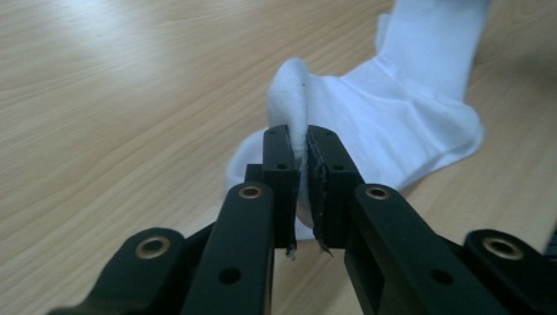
Question: Camera-to-pixel 179,146 range?
Answer: around 19.4 cm

Question: What's the camera depth reading for pixel 489,24?
Answer: around 30.0 cm

Question: Okay, pixel 351,183 versus pixel 352,33: which one's closer to the camera?
Answer: pixel 351,183

Question: Estimate the real-world distance between pixel 489,24 and pixel 543,84.
Answer: around 9.1 cm

Question: Do you think pixel 453,166 or pixel 543,84 is closer to the camera?
Answer: pixel 453,166

Question: Work out how far pixel 213,89 is from the camera's viewpoint.
Answer: around 22.5 cm

Question: Straight-line distance, pixel 351,183 to pixel 179,146?
Answer: around 14.3 cm

Question: Length of the straight line joining pixel 352,33 and pixel 453,166?
Answer: around 15.8 cm

